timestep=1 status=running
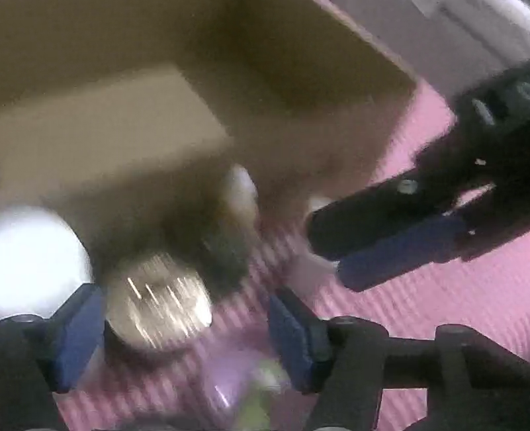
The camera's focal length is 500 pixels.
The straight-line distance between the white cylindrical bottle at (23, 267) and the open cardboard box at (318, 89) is 30.1 centimeters.
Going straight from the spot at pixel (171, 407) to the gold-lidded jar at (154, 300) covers 6.6 centimeters.
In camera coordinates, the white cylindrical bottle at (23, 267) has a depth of 18.2 centimeters.
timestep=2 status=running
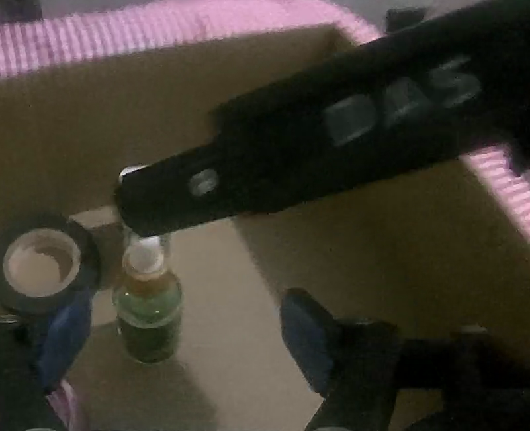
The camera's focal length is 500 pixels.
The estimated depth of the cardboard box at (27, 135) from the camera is 24.3 centimeters.
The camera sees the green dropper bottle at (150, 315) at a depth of 20.3 centimeters.
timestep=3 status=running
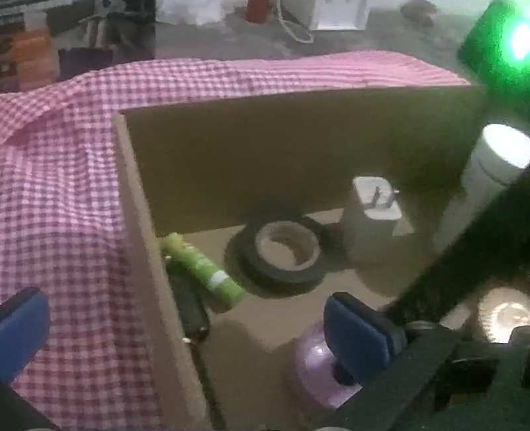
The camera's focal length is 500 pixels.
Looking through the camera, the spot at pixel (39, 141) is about 41.1 centimeters away.
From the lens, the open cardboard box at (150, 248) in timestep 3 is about 20.4 centimeters away.
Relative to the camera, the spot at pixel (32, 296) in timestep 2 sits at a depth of 25.2 centimeters.
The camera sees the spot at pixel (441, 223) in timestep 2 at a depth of 25.2 centimeters.
